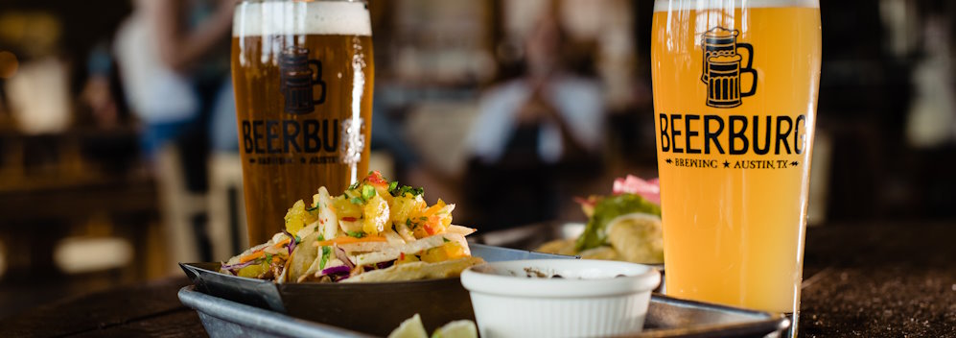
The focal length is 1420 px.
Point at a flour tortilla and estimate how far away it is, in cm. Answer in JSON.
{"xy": [417, 271], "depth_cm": 65.0}
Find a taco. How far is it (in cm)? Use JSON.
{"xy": [361, 239], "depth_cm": 68.1}
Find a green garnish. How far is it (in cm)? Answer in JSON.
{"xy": [609, 214], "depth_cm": 93.8}
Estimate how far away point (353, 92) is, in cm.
83.4
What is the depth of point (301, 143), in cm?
81.9
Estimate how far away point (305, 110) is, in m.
0.817
